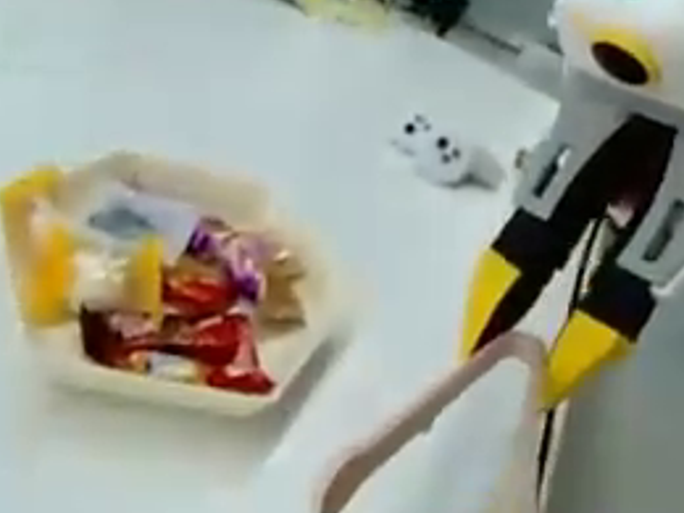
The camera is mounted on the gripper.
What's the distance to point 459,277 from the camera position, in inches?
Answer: 18.6
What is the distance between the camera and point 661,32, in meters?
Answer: 0.137
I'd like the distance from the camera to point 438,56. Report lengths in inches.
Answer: 56.5
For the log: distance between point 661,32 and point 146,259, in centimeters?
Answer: 26.8
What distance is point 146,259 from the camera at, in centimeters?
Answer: 29.9
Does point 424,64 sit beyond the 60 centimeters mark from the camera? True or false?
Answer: true
